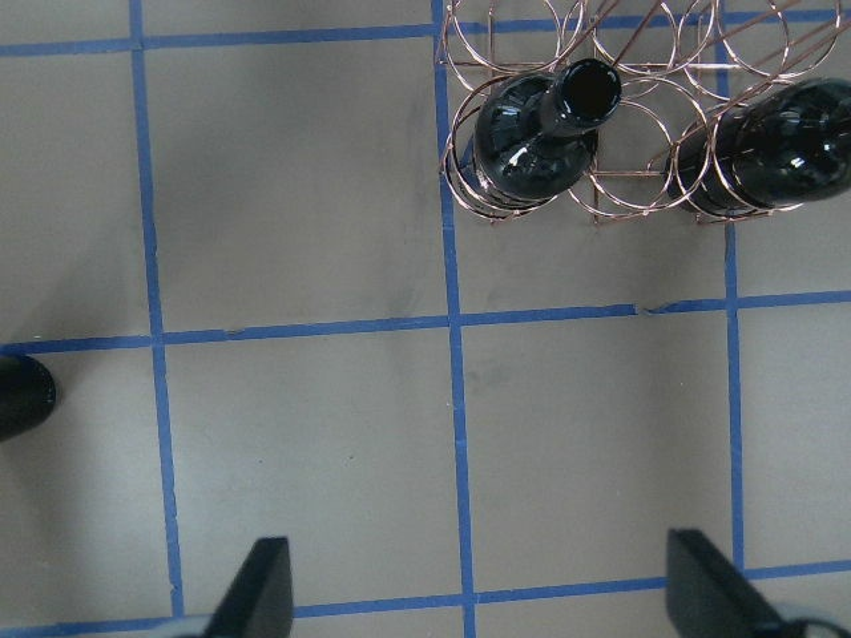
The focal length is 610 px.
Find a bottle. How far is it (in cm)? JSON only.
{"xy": [785, 146], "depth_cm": 35.8}
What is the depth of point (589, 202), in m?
0.512
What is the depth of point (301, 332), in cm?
50.7
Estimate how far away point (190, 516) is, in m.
0.512
